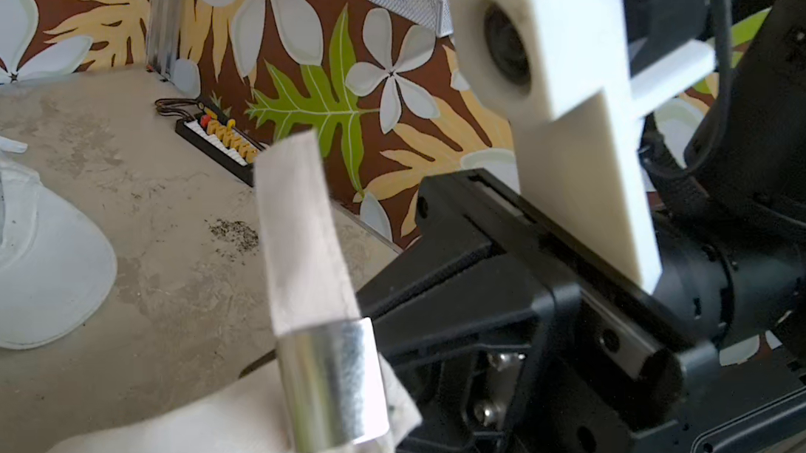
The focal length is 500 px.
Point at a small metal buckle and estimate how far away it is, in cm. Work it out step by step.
Location: (332, 378)
Opposite edges: (284, 394), (381, 377)
Size in the image = √((381 − 284)² + (394 − 377)²) = 98 px
Actual size ≈ 1.9 cm
Distance = focal length × actual size ÷ size in the image = 500 × 1.9 ÷ 98 = 9.7 cm
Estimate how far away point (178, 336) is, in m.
0.46
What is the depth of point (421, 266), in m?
0.14
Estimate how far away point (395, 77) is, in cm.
66.0
